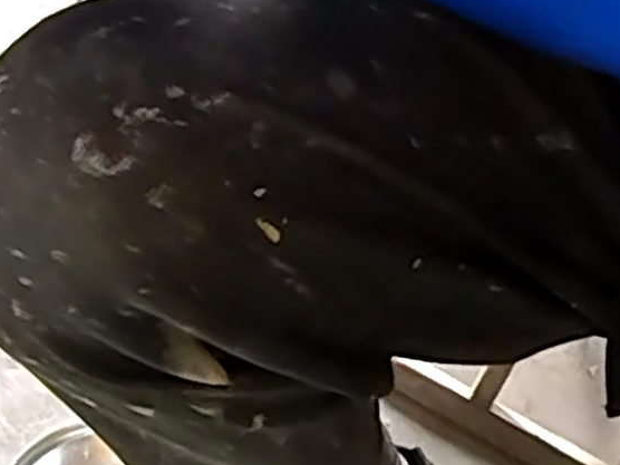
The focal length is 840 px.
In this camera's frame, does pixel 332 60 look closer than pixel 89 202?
No

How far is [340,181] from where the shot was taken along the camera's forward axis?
0.257 m

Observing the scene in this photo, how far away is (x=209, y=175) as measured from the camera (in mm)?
227

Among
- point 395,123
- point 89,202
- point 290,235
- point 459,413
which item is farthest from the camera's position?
point 459,413

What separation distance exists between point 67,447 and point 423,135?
443 millimetres

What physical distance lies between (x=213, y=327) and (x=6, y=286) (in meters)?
0.060

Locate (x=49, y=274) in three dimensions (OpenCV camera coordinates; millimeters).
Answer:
(-71, 12, 223)

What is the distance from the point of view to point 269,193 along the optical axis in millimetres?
239

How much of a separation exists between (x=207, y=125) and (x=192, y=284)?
44 mm

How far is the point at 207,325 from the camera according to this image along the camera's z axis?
0.786 ft

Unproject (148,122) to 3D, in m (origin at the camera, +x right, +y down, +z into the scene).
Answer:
(-0.043, -0.030, 0.222)

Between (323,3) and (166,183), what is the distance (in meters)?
0.094

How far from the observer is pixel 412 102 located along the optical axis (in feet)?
0.934

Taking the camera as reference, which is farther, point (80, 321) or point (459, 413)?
point (459, 413)

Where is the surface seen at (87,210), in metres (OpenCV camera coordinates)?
(-0.059, -0.006, 0.217)

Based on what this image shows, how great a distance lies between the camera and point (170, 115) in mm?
225

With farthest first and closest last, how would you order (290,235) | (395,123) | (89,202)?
(395,123), (290,235), (89,202)

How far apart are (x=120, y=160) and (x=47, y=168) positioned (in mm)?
20

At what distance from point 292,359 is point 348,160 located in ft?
0.210

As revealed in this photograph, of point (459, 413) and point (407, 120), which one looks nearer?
point (407, 120)

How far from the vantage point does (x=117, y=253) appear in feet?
0.722

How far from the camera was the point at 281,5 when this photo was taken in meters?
0.269

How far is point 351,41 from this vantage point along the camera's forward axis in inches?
10.86
